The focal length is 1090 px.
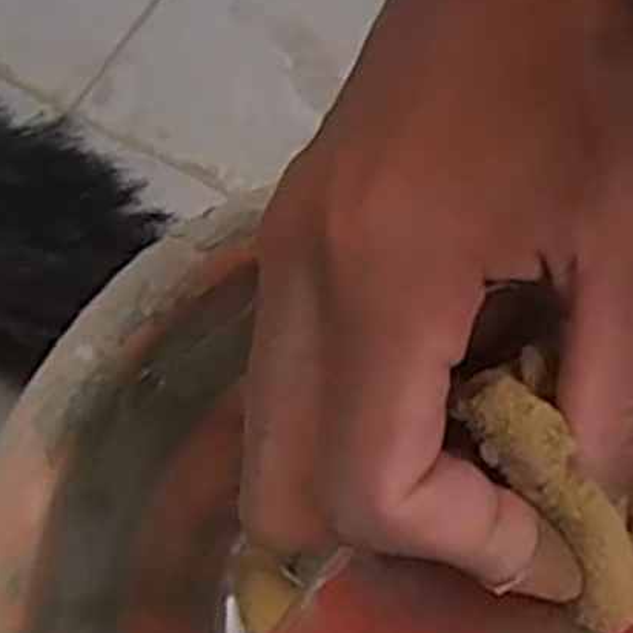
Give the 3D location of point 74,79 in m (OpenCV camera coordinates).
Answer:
(-0.114, -0.113, 0.527)

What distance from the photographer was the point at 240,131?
1.662ft

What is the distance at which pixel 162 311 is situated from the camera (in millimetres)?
323

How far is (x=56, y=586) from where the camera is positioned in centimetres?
31.7

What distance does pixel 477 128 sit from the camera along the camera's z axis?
18.7cm

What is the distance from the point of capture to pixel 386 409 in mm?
183

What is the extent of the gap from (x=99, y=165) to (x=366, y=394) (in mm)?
350

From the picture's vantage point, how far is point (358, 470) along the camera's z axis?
7.39 inches

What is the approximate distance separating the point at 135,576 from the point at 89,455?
52 millimetres

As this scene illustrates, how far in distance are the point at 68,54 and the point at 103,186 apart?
0.257 ft

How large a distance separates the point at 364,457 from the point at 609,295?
57 mm

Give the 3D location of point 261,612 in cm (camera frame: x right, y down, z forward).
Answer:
(-1.7, 9.9, 39.4)

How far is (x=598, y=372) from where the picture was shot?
0.21 meters

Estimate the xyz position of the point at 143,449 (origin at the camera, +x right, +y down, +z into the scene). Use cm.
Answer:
(-5.0, 3.8, 34.5)

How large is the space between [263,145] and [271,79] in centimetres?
3.5

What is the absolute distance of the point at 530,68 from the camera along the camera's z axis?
190 millimetres

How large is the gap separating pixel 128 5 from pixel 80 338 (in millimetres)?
270

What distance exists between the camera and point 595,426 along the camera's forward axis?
208 mm
